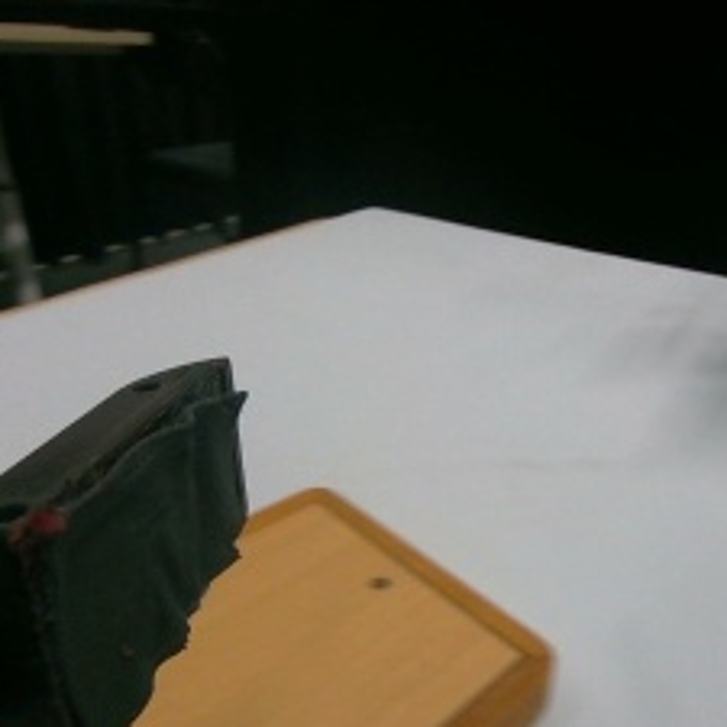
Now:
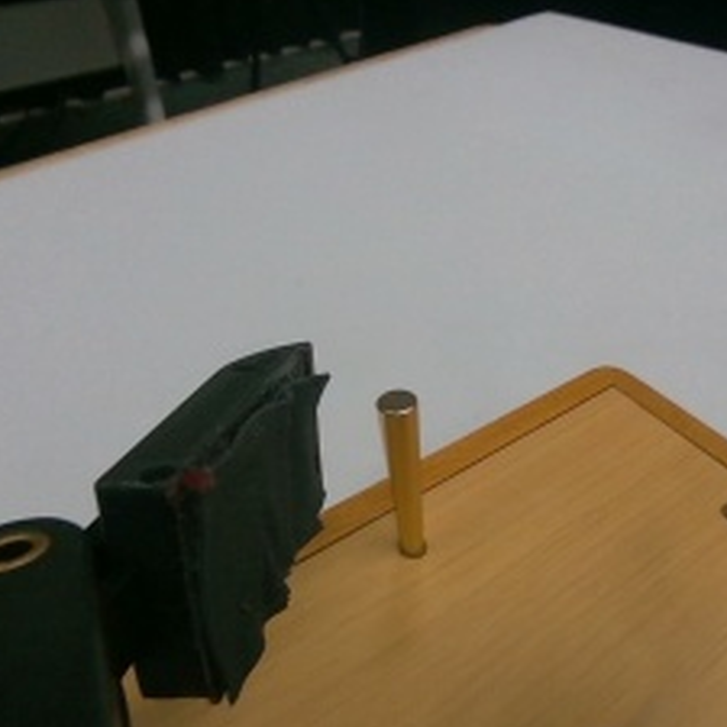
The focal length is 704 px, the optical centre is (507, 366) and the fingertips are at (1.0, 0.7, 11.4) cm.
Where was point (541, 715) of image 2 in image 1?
out of view
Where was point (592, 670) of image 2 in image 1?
[235, 694]
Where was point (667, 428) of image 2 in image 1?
[349, 528]
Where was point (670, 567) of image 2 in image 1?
[317, 621]
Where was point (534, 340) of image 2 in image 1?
[285, 474]
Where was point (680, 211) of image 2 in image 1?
[439, 366]
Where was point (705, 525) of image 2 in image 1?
[354, 592]
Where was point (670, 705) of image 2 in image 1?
[284, 714]
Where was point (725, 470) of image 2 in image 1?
[383, 554]
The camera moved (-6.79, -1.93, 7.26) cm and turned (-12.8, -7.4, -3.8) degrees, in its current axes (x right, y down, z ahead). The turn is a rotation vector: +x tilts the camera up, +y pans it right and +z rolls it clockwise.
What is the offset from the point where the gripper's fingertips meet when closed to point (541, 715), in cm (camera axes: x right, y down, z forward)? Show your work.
In image 1: out of view, so can't triangulate
Estimated depth ≈ 12.7 cm
Right of the camera = (x - centre x) × depth / focal length = (541 - 507) × 12.7 / 704 = 0.6 cm
Down from the camera = (y - centre y) × depth / focal length = (715 - 366) × 12.7 / 704 = 6.3 cm
Offset = (right, down, depth) - fingertips = (0.6, 6.3, 12.7) - (1.0, 0.7, 11.4) = (-0.4, 5.6, 1.3) cm
Is that point where the fingertips would close? no
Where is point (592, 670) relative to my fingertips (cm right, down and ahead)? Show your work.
In image 1: (235, 694)
Lens distortion: small
Without the rotation = (235, 694) rotated by (12.8, 7.4, 3.8) degrees = (336, 496)
Shift in x = 336 - 592 = -256 px
Pixels from centre = 336 - 507 = -171 px
Depth = (focal length × move right - pixels from centre × move ahead) / shift = (704 × (-6.79) - (-171) × 7.26) / (-256) = (-4780.16 - (-1241.46)) / (-256) = -3538.7 / (-256) = 13.8 cm
Right of the camera = (x - centre x) × depth / focal length = (592 - 507) × 13.8 / 704 = 1.7 cm
Down from the camera = (y - centre y) × depth / focal length = (670 - 366) × 13.8 / 704 = 6.0 cm
Offset = (right, down, depth) - fingertips = (1.7, 6.0, 13.8) - (1.0, 0.7, 11.4) = (0.7, 5.3, 2.4) cm
Is that point where the fingertips would close? no
